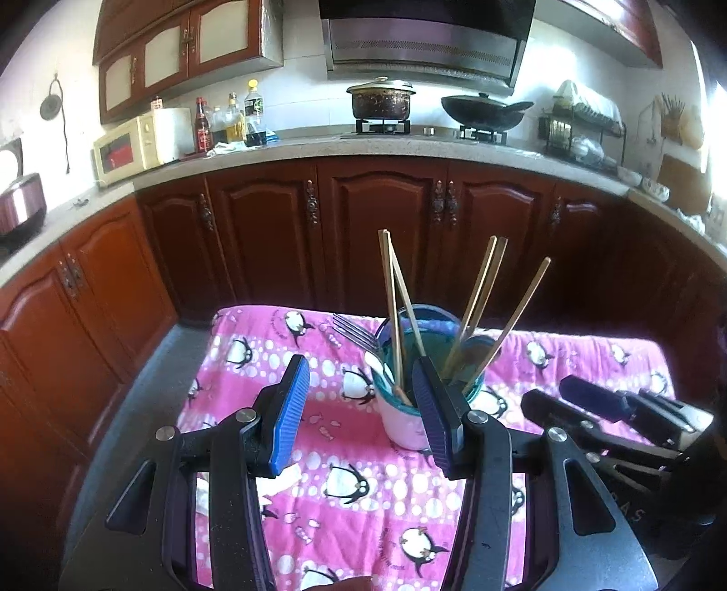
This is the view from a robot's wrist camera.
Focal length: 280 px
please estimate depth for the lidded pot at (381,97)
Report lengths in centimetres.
About 76.3 centimetres.
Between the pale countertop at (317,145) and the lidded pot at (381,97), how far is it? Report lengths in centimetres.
That's roughly 30.1 centimetres.
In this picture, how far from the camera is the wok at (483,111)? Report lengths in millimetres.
Depth: 747 millimetres.
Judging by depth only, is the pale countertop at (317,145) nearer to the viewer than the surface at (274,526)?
no
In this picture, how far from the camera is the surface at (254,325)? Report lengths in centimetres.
The surface at (254,325) sits about 43.3 centimetres away.
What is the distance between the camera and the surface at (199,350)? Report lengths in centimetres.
Somewhere near 110.8 centimetres.
